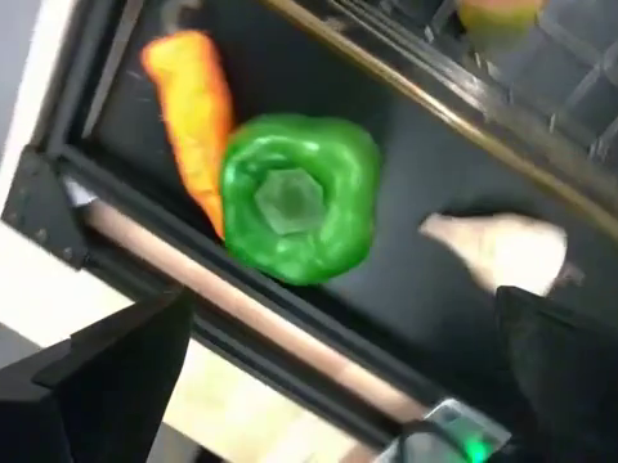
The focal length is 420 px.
(1) Does the carrot near (x=192, y=109) appear on the right-hand side relative to the gripper? Return a boolean.
Solution: False
(2) would 5 centimeters of forward travel leave the gripper short of the carrot near (x=192, y=109)
Return a boolean.
Solution: True
(3) For the gripper to line up with the carrot near (x=192, y=109), what vertical move in the gripper's frame is needed? I need it in centimeters. Number only. Positive means up.
Solution: +4.3
